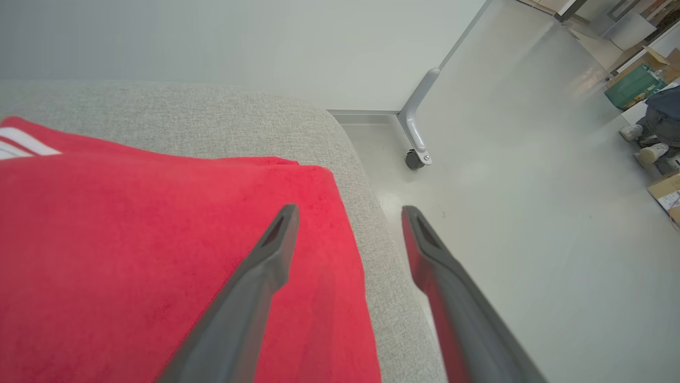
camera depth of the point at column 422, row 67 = 684 mm
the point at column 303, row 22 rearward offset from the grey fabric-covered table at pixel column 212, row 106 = 228 mm
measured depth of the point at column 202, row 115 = 249 mm
